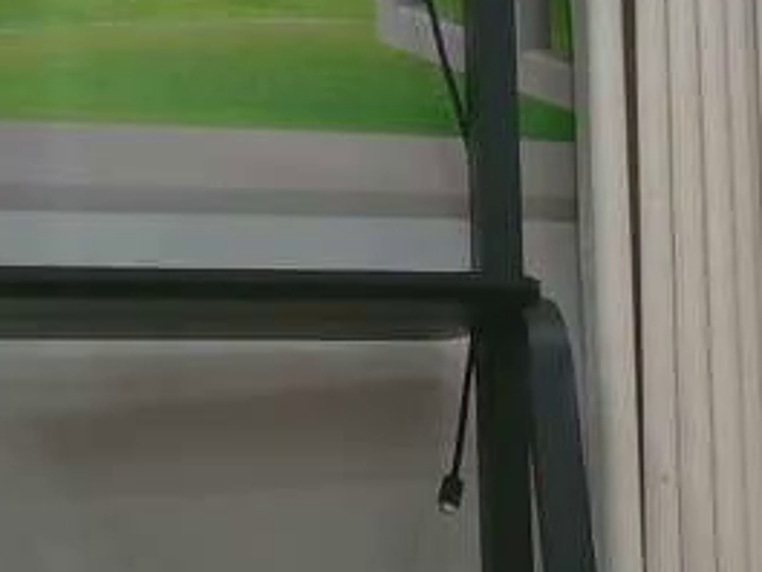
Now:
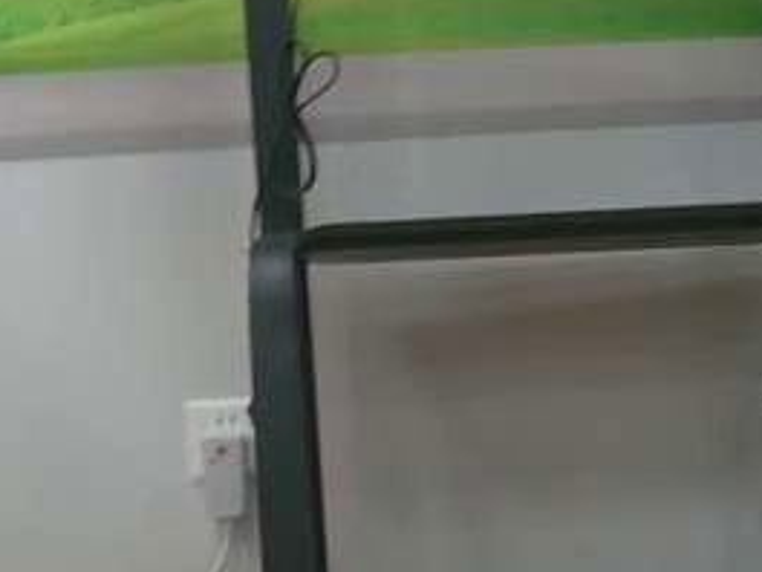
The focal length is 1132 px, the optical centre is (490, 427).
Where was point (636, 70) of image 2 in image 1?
[308, 159]
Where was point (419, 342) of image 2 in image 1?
[59, 432]
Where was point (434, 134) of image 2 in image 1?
[85, 208]
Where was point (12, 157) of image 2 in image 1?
out of view
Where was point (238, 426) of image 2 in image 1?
out of view
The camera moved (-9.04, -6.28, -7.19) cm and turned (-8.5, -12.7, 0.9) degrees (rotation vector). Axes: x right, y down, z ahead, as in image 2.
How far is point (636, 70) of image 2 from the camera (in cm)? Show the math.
In image 1: (308, 159)
Lens distortion: small
Corrected for the turn = (308, 159) rotated by (8.5, 12.7, -0.9) degrees = (553, -21)
Parallax in y = -21 - 70 = -91 px
Pixels from centre = -21 - 427 = -448 px
Depth = (focal length * move down - pixels from centre * move ahead) / parallax = (1132 * (-6.28) - (-448) * (-7.19)) / (-91) = (-7108.96 - 3221.12) / (-91) = -10330.08 / (-91) = 113.5 cm
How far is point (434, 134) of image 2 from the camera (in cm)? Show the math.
In image 1: (85, 208)
Lens distortion: small
Corrected for the turn = (85, 208) rotated by (8.5, 12.7, -0.9) degrees = (337, 48)
Parallax in x = 337 - 434 = -97 px
Pixels from centre = 337 - 490 = -153 px
Depth = (focal length * move right - pixels from centre * move ahead) / parallax = (1132 * (-9.04) - (-153) * (-7.19)) / (-97) = (-10233.28 - 1100.07) / (-97) = -11333.35 / (-97) = 116.8 cm
